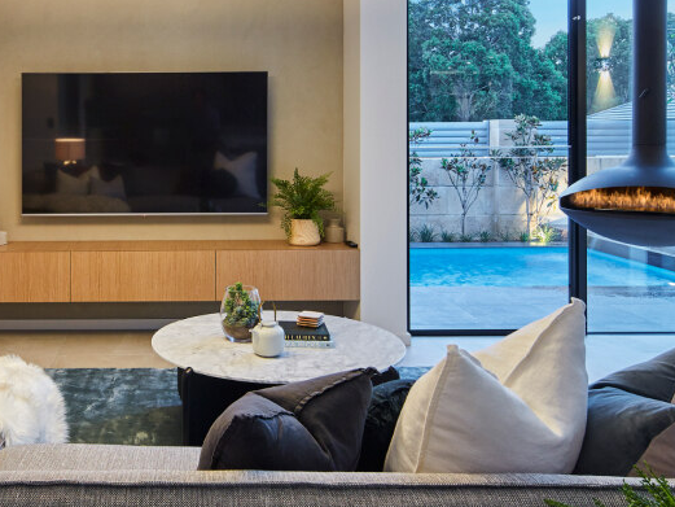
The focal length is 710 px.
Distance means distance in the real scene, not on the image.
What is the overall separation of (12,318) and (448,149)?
2.83m

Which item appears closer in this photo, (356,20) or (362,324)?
(362,324)

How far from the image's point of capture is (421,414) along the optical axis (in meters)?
1.26

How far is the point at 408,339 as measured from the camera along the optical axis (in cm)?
439

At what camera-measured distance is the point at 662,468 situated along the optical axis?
4.23 feet

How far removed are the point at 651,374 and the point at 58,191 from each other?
3424 millimetres

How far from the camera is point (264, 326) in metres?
2.70

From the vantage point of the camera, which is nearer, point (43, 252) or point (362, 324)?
point (362, 324)

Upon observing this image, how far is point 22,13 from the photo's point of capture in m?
3.89

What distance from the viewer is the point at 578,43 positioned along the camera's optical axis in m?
4.43

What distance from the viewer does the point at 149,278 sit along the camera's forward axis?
3.97 metres

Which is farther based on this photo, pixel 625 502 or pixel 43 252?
pixel 43 252

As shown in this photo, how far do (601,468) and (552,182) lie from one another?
3.44 m

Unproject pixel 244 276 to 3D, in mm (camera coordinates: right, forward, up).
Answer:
(-546, 4083, -128)

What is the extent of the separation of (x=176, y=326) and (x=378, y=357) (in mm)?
851

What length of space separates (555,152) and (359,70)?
1288 millimetres

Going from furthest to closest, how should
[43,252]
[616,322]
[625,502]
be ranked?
[616,322] → [43,252] → [625,502]

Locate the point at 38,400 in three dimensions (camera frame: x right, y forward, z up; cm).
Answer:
(-102, 234, -50)

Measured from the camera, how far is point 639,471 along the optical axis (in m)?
1.19

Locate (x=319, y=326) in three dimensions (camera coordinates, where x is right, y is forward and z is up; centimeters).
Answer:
(-9, 293, -28)

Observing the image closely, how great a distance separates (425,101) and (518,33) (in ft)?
2.20

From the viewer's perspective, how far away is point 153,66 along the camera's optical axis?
4139mm

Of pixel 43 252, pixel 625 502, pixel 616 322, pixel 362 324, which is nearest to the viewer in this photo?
pixel 625 502
